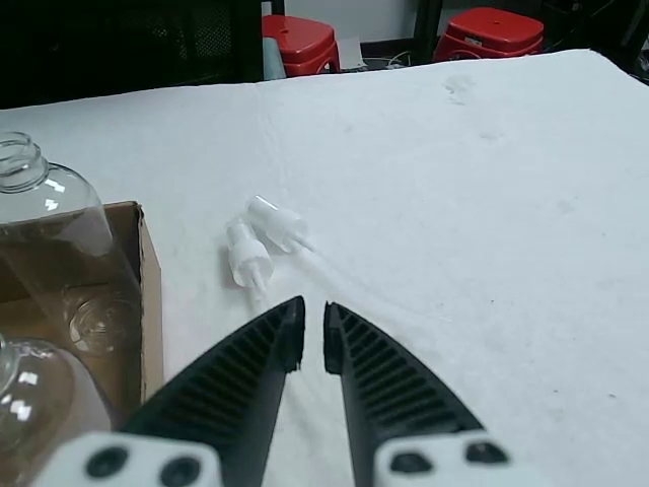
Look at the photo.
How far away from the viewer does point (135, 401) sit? 242 millimetres
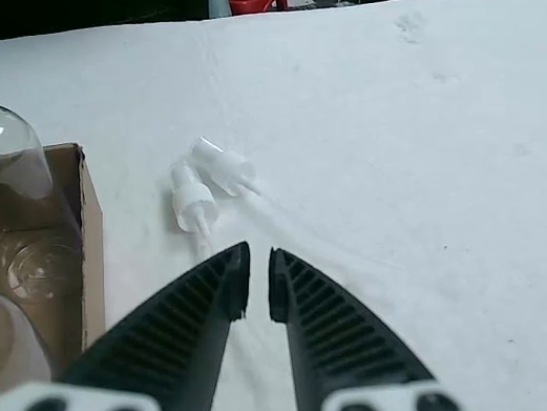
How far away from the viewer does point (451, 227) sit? 297 millimetres
